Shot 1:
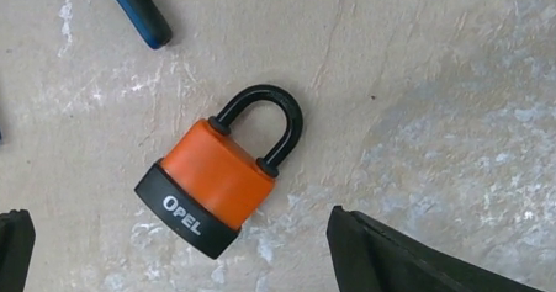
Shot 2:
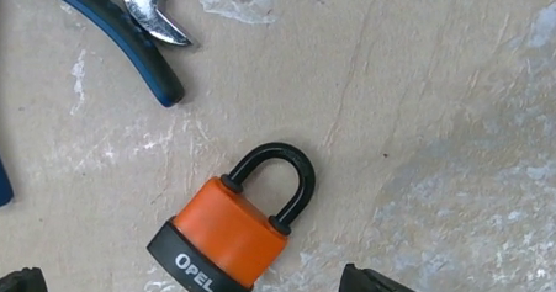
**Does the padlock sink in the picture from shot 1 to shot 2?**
yes

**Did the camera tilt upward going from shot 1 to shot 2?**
yes

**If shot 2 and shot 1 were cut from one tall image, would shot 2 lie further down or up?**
up

